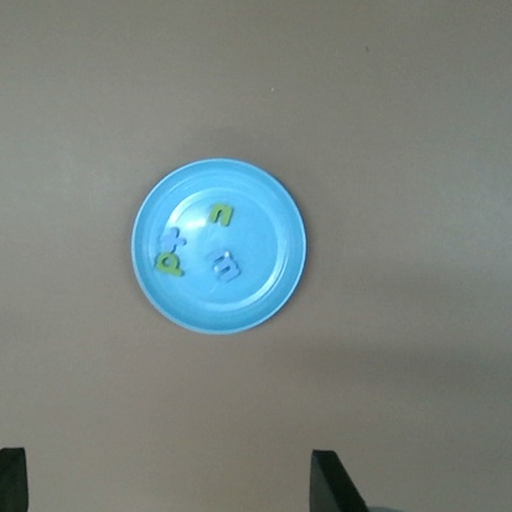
(1) Can you see if the blue plate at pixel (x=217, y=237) is left of the fingertips? Answer yes or no.
Solution: No.
(2) how far ahead of the gripper tips is the blue plate along its axis
Solution: About 16.3 inches.
(3) Do the fingers need to come up or go down in the wrist cam's view to aim at the blue plate?
Solution: Up.
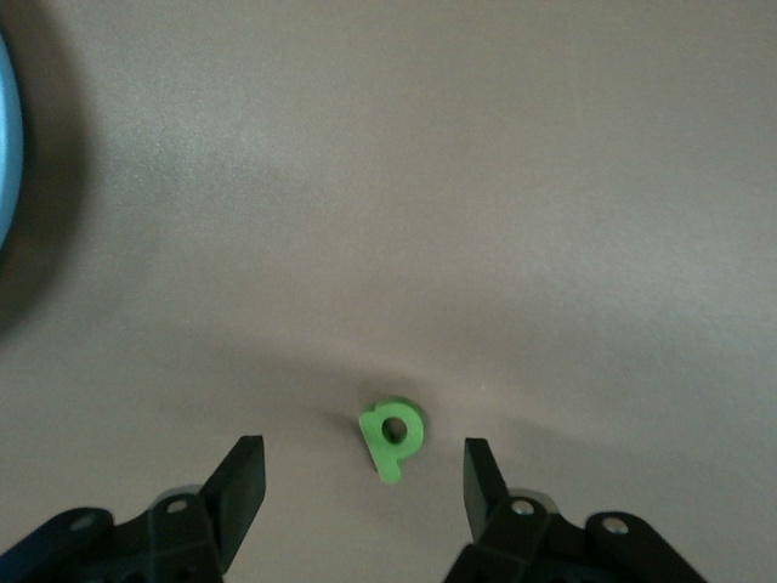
(4) Can you see if the blue plate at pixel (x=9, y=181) is left of the fingertips? Answer yes or no.
Solution: Yes.
(5) how far ahead of the gripper tips is the green letter block along its axis
Solution: About 1.0 inches.
(6) Do the fingers need to come up or go down in the wrist cam's view to aim at the blue plate?
Solution: Up.
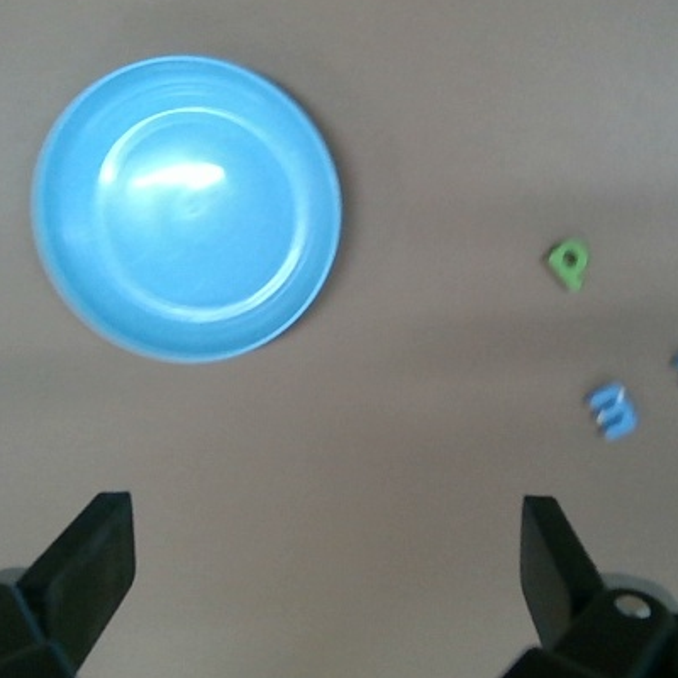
(7) Can you see if the blue plate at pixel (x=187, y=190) is left of the fingertips? Answer yes or no.
Solution: Yes.
(8) how far ahead of the gripper tips is the blue plate along its axis
Solution: About 11.4 inches.
(9) Do the fingers need to come up or go down in the wrist cam's view to aim at the blue plate?
Solution: Up.
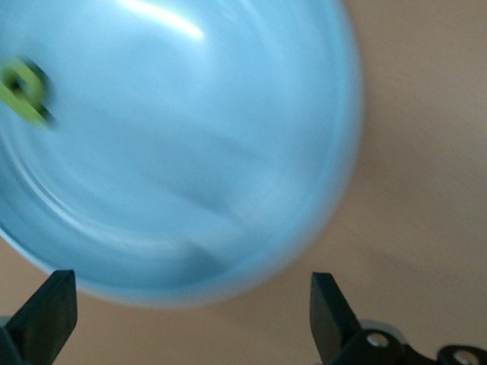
(10) Can you see if the blue plate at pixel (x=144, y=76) is left of the fingertips? Answer yes or no.
Solution: Yes.
(11) how far ahead of the gripper tips is the blue plate along its axis
Solution: About 1.6 inches.
(12) Do the fingers need to come up or go down in the wrist cam's view to aim at the blue plate?
Solution: Up.
